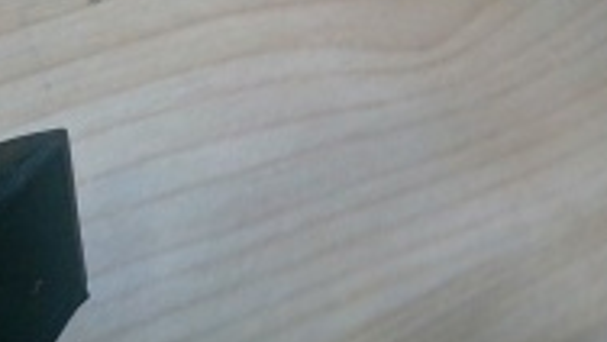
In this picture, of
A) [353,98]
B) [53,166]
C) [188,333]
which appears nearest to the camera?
[53,166]

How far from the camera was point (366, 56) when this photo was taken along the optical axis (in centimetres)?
15.0

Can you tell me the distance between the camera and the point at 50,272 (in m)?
0.081

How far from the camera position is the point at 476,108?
14.5 centimetres

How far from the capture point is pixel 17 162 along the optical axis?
3.09 inches

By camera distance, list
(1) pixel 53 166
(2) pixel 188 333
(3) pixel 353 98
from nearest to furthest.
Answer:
1. (1) pixel 53 166
2. (2) pixel 188 333
3. (3) pixel 353 98

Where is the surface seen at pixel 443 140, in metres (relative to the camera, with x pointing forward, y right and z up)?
(0.142, 0.029, 0.006)

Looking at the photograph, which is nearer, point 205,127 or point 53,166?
point 53,166

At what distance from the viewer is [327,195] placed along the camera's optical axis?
0.445ft

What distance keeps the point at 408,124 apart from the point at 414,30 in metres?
0.024

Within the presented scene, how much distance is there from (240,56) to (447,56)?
4.5 centimetres

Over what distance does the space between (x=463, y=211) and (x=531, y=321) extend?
2.4 centimetres

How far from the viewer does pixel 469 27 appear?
15.5 centimetres

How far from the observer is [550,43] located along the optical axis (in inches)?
6.05

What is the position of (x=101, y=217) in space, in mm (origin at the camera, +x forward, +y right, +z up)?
(132, -36, -8)

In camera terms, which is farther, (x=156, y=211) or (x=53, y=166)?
(x=156, y=211)

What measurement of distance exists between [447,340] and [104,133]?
0.075 metres

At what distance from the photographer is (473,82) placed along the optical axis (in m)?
0.148

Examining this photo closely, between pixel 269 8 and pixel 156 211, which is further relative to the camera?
pixel 269 8

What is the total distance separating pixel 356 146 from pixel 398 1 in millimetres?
39

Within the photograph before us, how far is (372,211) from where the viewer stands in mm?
134

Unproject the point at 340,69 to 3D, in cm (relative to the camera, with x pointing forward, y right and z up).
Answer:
(14.8, 0.8, 2.2)

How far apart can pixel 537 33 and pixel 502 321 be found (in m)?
0.068
